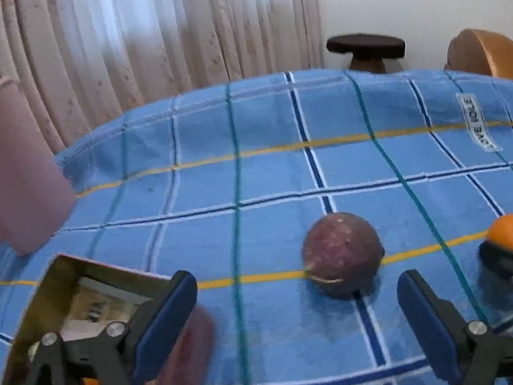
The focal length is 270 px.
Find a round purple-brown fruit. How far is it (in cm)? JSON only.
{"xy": [341, 251], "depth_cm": 14.4}
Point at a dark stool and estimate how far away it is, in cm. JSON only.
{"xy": [370, 50], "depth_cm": 164.5}
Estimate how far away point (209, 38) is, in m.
1.066
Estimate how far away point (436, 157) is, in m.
0.258
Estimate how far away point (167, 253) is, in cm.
20.4
